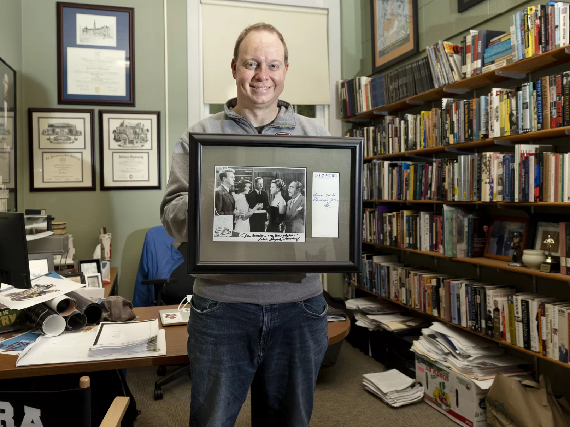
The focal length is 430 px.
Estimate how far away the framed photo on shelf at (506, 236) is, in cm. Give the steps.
Edges: (486, 240), (526, 240)
Physical size ≈ 22.3 cm
Size in pixels = 526 - 486 = 40 px
Distance from the camera = focal length · physical size / size in pixels = 430 · 22.3 / 40 = 239.7 cm
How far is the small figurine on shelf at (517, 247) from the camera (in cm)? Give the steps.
Edges: (516, 231), (515, 266)
Physical size ≈ 18.2 cm
Size in pixels = √((516 - 515)² + (266 - 231)²) = 35 px
Distance from the camera = focal length · physical size / size in pixels = 430 · 18.2 / 35 = 223.6 cm
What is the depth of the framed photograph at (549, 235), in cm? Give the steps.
Edges: (552, 222), (552, 255)
Physical size ≈ 16.5 cm
Size in pixels = 255 - 222 = 33 px
Distance from the camera = focal length · physical size / size in pixels = 430 · 16.5 / 33 = 215.0 cm
